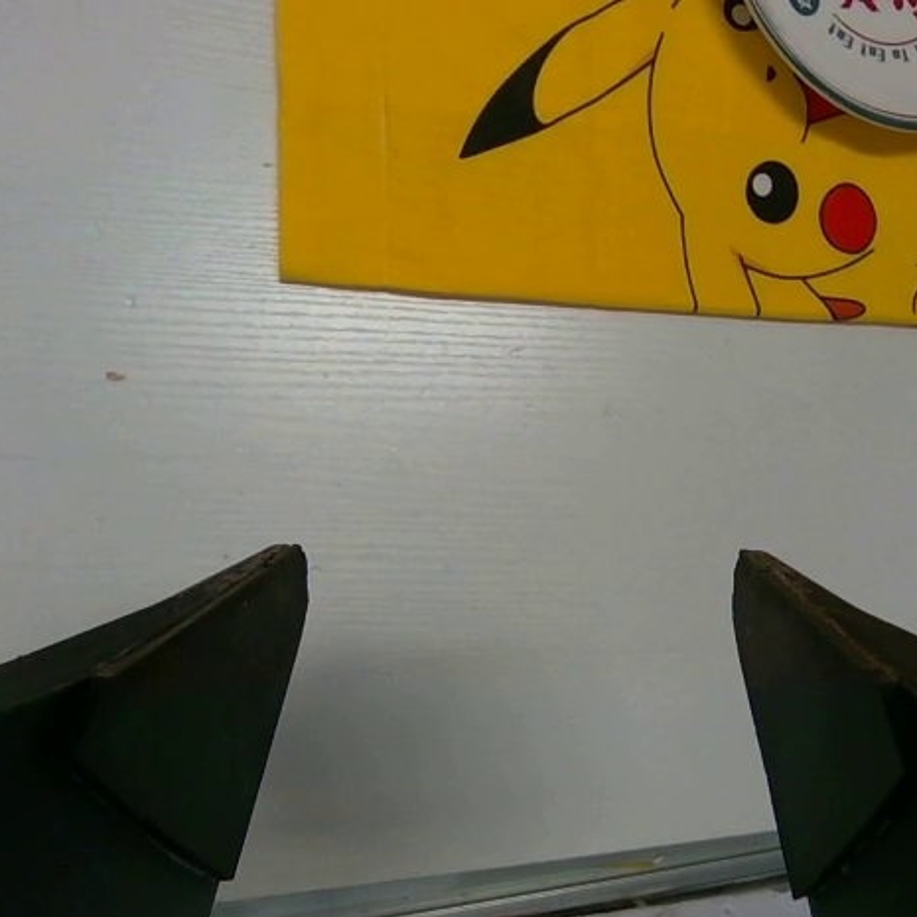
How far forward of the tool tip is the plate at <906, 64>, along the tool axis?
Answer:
12.8 inches in the pointing direction.
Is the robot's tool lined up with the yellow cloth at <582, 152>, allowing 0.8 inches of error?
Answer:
No
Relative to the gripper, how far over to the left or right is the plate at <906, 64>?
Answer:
Best guess: 7.3 inches right.
